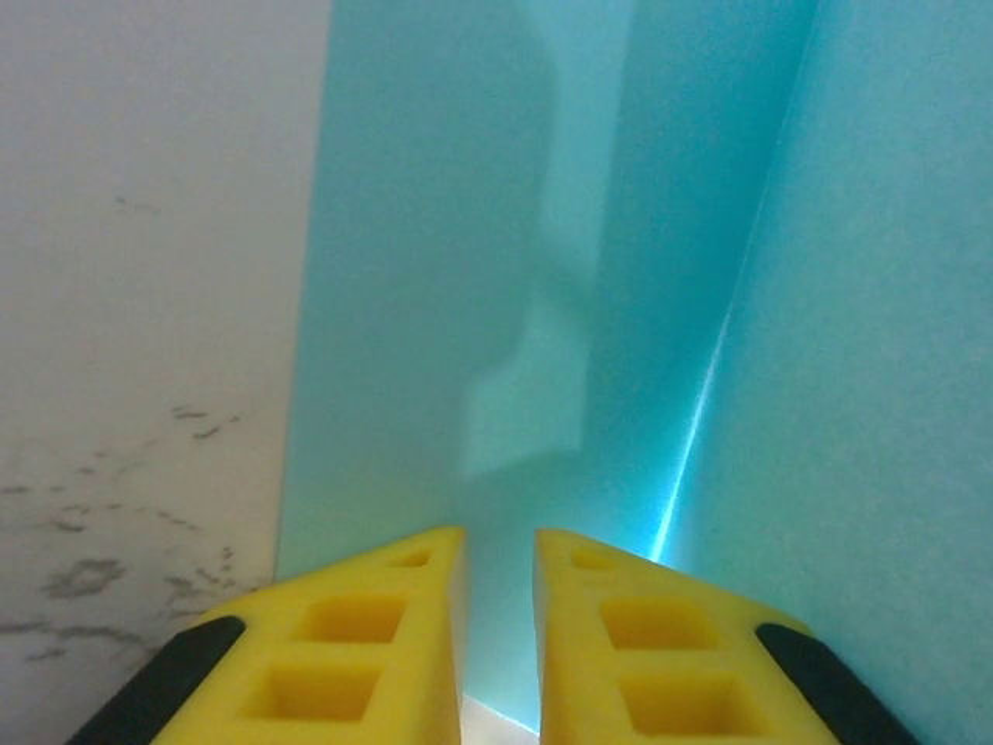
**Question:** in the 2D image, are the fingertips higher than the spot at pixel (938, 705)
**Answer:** Yes.

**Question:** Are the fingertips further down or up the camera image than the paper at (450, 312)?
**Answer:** Down.

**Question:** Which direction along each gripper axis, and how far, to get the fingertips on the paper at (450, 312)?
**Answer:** Left by 6 millimetres, up by 42 millimetres, back by 0 millimetres.

